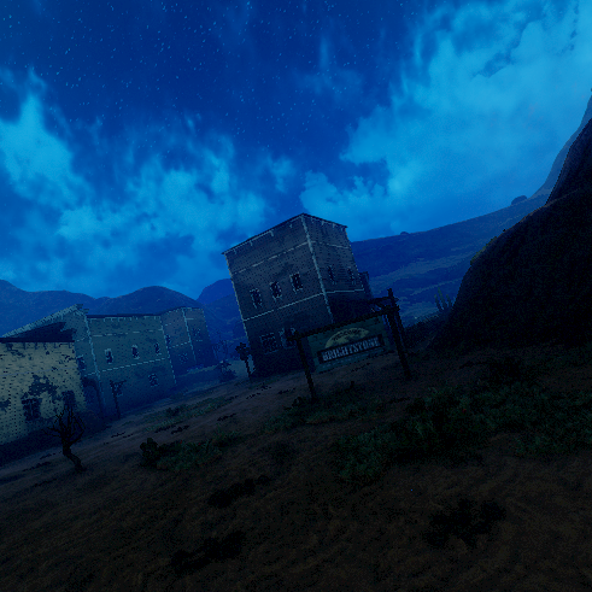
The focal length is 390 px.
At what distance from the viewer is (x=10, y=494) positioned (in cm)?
1065

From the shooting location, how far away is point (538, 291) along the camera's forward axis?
1092 centimetres

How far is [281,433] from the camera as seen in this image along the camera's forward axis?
901 cm

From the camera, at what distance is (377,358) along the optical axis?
59.4 ft

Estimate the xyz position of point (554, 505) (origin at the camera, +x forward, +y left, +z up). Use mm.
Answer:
(3302, -2204, -1799)

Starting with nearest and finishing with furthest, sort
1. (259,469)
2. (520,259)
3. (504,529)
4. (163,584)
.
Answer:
(504,529) < (163,584) < (259,469) < (520,259)

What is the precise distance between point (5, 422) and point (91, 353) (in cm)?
2060

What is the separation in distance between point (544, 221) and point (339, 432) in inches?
338

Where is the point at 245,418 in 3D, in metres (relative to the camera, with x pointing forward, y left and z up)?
(12.75, 1.69, -4.12)

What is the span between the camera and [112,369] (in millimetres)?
43678

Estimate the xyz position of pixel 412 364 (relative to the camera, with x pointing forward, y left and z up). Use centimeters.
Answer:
(1357, -410, -244)

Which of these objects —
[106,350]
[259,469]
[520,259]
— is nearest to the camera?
[259,469]

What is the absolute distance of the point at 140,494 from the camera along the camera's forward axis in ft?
23.3

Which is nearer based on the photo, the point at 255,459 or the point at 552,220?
the point at 255,459

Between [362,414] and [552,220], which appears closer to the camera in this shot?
[362,414]

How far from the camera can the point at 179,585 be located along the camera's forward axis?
3621mm

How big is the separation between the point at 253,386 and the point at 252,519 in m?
19.4

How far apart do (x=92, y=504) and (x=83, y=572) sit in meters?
3.43

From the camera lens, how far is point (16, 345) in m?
24.9

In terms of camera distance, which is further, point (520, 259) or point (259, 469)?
point (520, 259)

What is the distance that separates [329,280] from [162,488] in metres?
23.7

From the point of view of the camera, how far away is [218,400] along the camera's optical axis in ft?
71.2

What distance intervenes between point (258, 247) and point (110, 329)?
24743mm
